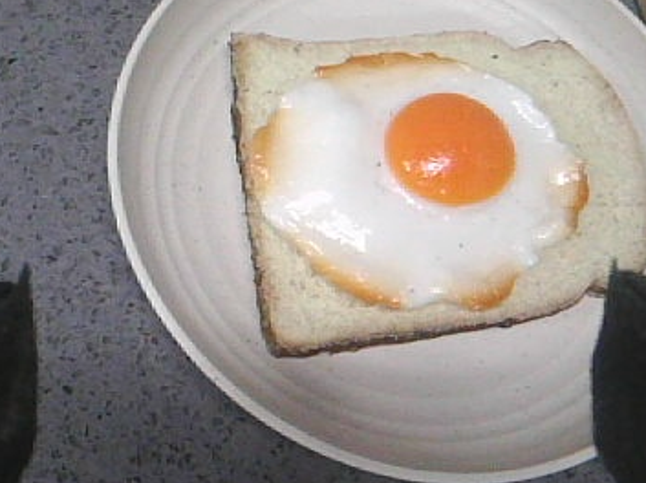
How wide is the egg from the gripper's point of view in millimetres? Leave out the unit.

90

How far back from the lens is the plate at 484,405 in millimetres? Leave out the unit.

269

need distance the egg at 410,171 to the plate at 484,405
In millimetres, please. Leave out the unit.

73

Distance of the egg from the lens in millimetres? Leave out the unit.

279

